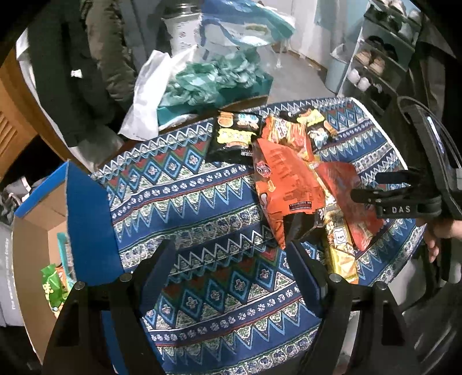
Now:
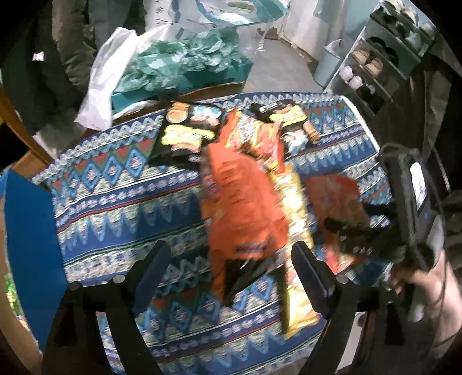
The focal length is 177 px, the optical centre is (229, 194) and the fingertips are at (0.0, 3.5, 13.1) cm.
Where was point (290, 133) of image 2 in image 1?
[314, 131]
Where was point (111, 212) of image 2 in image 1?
[175, 199]
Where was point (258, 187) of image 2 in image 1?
[299, 165]
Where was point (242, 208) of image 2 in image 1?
[289, 179]
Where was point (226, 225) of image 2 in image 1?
[279, 194]
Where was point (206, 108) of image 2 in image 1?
[246, 116]
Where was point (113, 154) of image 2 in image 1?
[171, 153]
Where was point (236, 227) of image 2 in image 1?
[287, 193]
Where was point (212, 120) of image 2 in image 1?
[254, 124]
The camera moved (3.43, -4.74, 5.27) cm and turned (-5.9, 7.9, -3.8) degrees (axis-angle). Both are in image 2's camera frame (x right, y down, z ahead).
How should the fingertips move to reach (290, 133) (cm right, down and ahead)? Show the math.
Same point in image 1: (314, 131)
Lens distortion: too large to triangulate
Depth by eye ≈ 24.7 cm
Right of the camera ≈ 9.2 cm
Down from the camera ≈ -9.2 cm
Offset = (right, down, depth) - fingertips = (9.2, -9.2, 24.7) - (0.0, 3.5, 13.1) = (9.2, -12.7, 11.6) cm
Between the fingers? no
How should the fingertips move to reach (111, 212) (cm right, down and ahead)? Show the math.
Same point in image 1: (175, 199)
Lens distortion: too large to triangulate
Depth by eye ≈ 18.7 cm
Right of the camera ≈ -14.9 cm
Down from the camera ≈ 2.3 cm
Offset = (right, down, depth) - fingertips = (-14.9, 2.3, 18.7) - (0.0, 3.5, 13.1) = (-14.9, -1.2, 5.6) cm
Between the fingers? no
